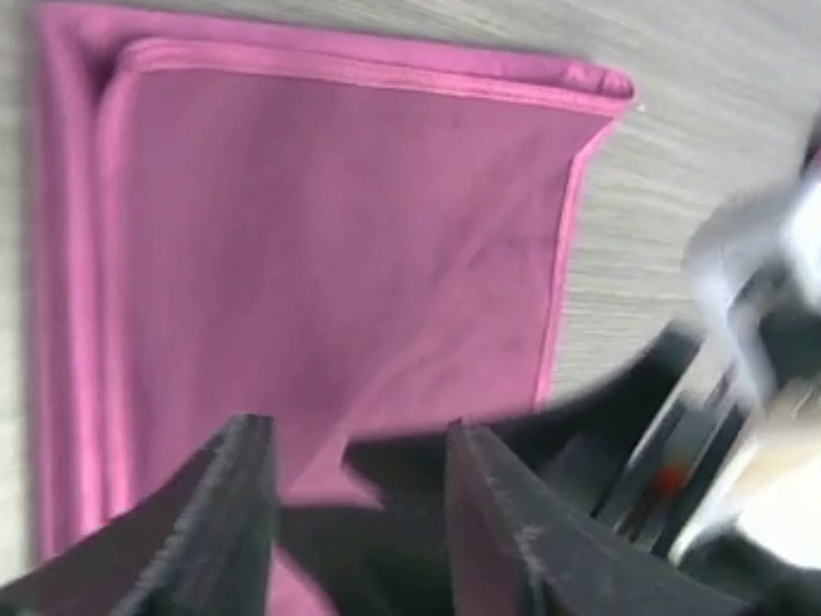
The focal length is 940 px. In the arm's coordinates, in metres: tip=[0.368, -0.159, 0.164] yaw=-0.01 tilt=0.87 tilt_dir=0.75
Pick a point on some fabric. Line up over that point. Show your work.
Fabric: at (298, 227)
Going straight down, the gripper lands at: (6, 257)
Offset right in the image ≈ 0.098 m
Offset up in the image ≈ -0.006 m, ignoring height (the point only appears above the landing spot because of the viewpoint)
Image right, in the arm's axes = (cos(yaw), sin(yaw)) = (cos(-0.01), sin(-0.01)) = (1.000, -0.010)
Image up, in the arm's axes = (-sin(yaw), cos(yaw)) = (0.010, 1.000)
Move = offset right * image right + offset up * image up = 0.098 * (1.000, -0.010) + (-0.006) * (0.010, 1.000) = (0.098, -0.007) m
New position = tip + move = (0.368, -0.159) + (0.098, -0.007) = (0.466, -0.166) m
Length of the move = sqrt(0.098^2 + (-0.007)^2) = 0.098 m
Lined up to begin with (within 0.02 m)? 0.098 >= 0.02, so no
